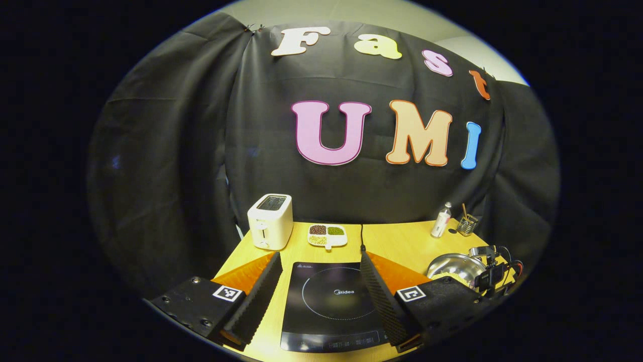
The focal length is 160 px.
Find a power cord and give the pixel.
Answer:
(361, 236)

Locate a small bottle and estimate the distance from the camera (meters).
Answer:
(441, 221), 0.525 meters

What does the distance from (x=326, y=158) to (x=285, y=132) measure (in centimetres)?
21.1

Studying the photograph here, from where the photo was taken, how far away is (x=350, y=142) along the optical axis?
0.597 m

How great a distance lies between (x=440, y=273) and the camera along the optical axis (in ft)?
1.028

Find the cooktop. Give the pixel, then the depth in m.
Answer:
[331,301], 0.270 m

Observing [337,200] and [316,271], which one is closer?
[316,271]

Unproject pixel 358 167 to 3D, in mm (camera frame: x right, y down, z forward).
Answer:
(151, -75, 628)

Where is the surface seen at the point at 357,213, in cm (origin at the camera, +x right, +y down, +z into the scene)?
(16.4, 15.0, 70.4)

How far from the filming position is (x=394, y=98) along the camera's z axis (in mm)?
510

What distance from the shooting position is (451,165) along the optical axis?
58.2cm

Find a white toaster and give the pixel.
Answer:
[270, 221]

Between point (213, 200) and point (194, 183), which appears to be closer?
point (194, 183)

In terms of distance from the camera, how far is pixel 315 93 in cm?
55.1

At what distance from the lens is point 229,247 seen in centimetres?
72.1

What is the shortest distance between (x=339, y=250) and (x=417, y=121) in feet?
2.116

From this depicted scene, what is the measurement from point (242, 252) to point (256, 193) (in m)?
0.322

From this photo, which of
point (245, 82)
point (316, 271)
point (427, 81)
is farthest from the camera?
point (245, 82)

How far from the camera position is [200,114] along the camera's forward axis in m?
0.466

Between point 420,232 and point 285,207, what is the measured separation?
24.50 inches

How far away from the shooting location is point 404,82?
47.9 cm

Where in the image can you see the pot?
(454, 264)
